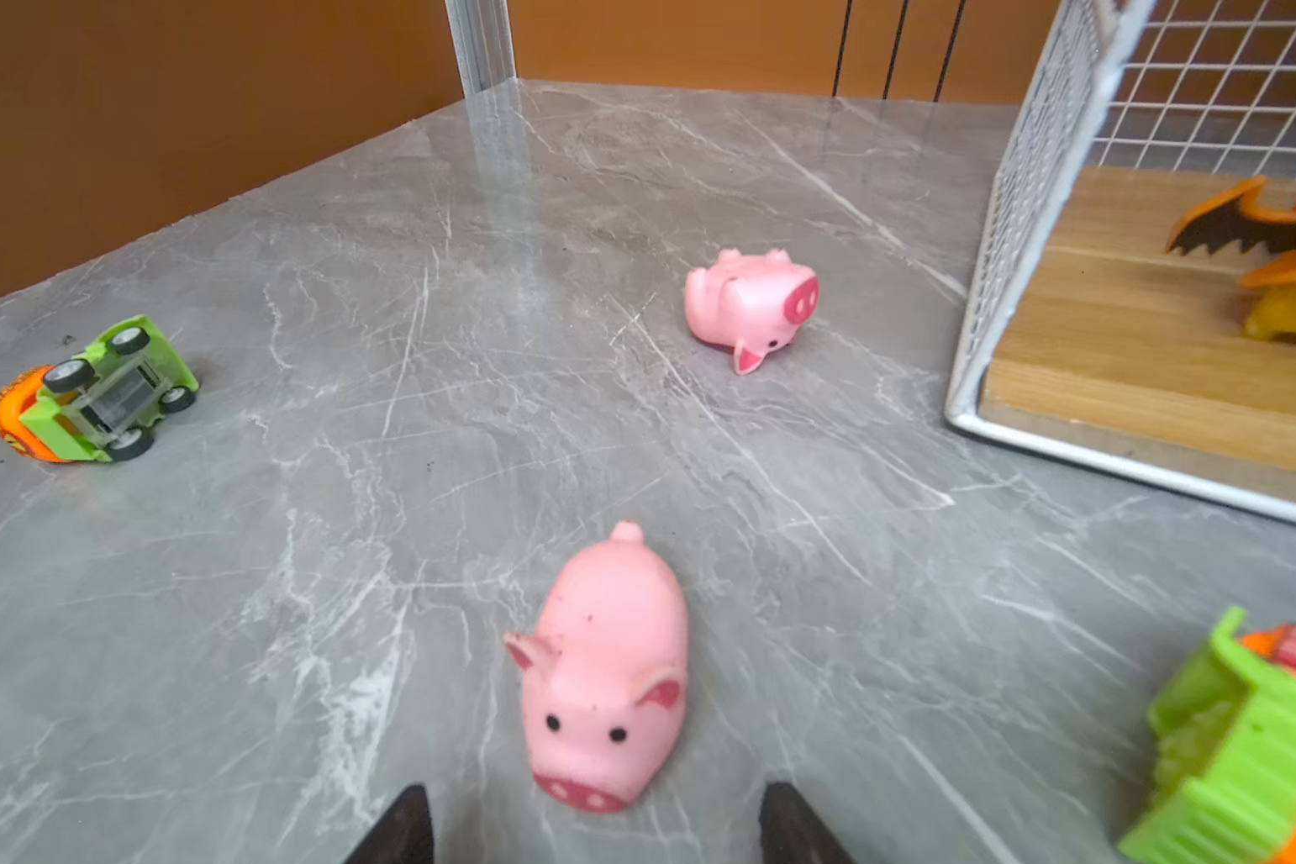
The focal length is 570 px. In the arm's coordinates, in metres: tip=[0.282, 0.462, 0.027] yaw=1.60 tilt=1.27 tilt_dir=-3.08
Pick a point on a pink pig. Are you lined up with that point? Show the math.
Pink pig: pixel (601, 660)
Going straight down, the gripper lands at: (591, 817)
Gap right in the image ~ 0.004 m
Gap up in the image ~ 0.019 m
Image right, in the arm's axes = (cos(yaw), sin(yaw)) = (cos(1.60), sin(1.60)) = (-0.029, 1.000)
Image up, in the arm's axes = (-sin(yaw), cos(yaw)) = (-1.000, -0.029)
Move = gap right * image right + gap up * image up = 0.004 * (-0.029, 1.000) + 0.019 * (-1.000, -0.029) = (-0.019, 0.003) m
Target = tip + move = (0.282, 0.462) + (-0.019, 0.003) = (0.263, 0.465) m
Distance to move = sqrt((-0.019)**2 + 0.003**2) = 0.019 m
Lined up (within 0.02 m)? 0.019 < 0.02, so yes
